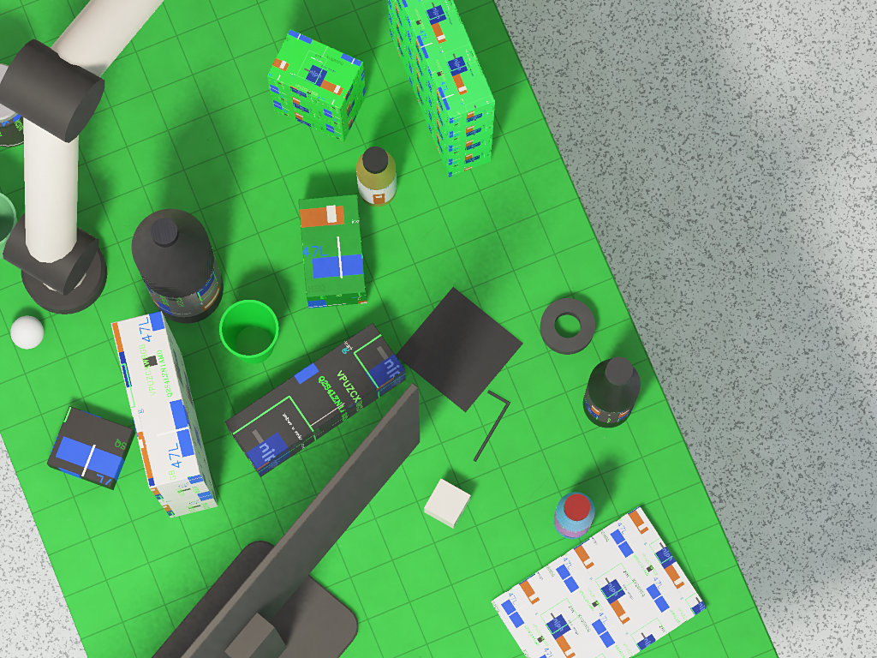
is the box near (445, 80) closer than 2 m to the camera Nope.
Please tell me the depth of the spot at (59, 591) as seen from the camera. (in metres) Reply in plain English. Roughly 4.16 m.
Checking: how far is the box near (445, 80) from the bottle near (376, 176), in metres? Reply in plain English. Best guess: 0.19 m.
